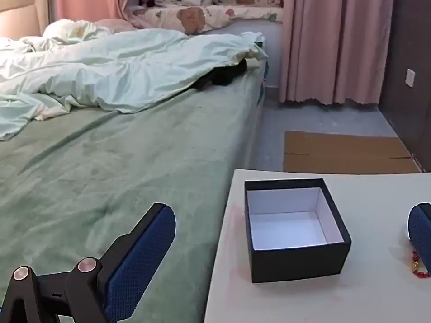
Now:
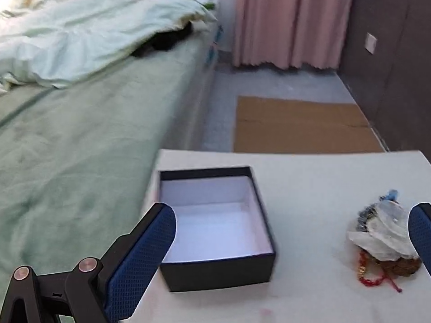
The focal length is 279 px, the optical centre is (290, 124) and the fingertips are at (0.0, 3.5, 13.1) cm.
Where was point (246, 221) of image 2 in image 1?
[317, 227]
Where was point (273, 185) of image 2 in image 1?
[339, 197]
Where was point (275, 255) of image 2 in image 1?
[349, 246]
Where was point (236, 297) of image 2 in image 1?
[310, 286]
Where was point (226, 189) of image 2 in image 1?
[301, 198]
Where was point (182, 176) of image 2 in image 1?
[264, 186]
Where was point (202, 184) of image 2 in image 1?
[281, 194]
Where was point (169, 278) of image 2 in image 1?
[255, 267]
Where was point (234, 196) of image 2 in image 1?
[307, 205]
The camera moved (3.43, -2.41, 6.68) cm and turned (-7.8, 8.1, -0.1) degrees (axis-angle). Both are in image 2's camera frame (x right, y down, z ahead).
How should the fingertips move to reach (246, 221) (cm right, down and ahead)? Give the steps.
In image 1: (317, 227)
Lens distortion: small
Without the rotation = (317, 227) rotated by (7.8, -8.1, 0.1) degrees = (277, 185)
Disparity in y = 185 - 221 = -36 px
Pixels from centre = 185 - 124 = 61 px
Depth = (focal length × move down - pixels from centre × move ahead) / disparity = (279 × (-2.41) - 61 × 6.68) / (-36) = (-672.39 - 407.48) / (-36) = -1079.87 / (-36) = 30.0 cm
Right of the camera ≈ -4.9 cm
Down from the camera ≈ 11.0 cm
From the fingertips = (right, down, depth) - fingertips = (-4.9, 11.0, 30.0) - (0.0, 3.5, 13.1) = (-4.9, 7.5, 16.9) cm
Between the fingers? no
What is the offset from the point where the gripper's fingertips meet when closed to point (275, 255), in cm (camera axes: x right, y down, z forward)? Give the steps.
In image 1: (349, 246)
Lens distortion: large, but it has little effect on this depth
Without the rotation = (349, 246) rotated by (7.8, -8.1, 0.1) degrees = (307, 201)
Disparity in y = 201 - 255 = -54 px
Pixels from centre = 201 - 124 = 77 px
Depth = (focal length × move down - pixels from centre × move ahead) / disparity = (279 × (-2.41) - 77 × 6.68) / (-54) = (-672.39 - 514.36) / (-54) = -1186.75 / (-54) = 22.0 cm
Right of the camera ≈ -1.3 cm
Down from the camera ≈ 11.2 cm
From the fingertips = (right, down, depth) - fingertips = (-1.3, 11.2, 22.0) - (0.0, 3.5, 13.1) = (-1.3, 7.7, 8.9) cm
Between the fingers? no
